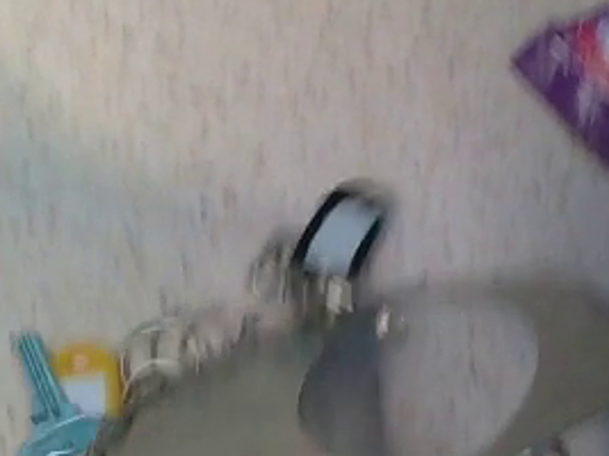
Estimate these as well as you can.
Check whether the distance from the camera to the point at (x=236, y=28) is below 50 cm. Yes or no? yes
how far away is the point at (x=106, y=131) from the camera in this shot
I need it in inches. 12.1
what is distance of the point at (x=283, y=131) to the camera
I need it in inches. 12.6
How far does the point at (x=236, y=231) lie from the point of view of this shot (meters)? 0.294
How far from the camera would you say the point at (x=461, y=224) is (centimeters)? 31.0
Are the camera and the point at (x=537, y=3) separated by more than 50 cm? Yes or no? no
